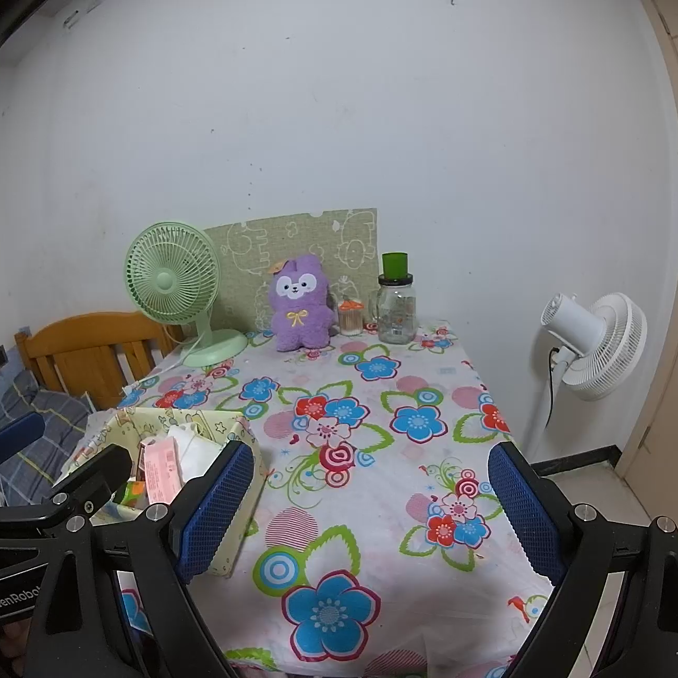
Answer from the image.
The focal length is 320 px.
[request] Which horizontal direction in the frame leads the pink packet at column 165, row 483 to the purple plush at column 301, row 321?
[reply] Right.
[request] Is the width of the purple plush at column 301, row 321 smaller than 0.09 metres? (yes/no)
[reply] No.
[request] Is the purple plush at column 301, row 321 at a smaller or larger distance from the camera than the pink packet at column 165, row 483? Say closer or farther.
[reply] Farther.
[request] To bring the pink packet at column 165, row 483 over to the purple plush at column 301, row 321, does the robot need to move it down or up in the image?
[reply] Up.
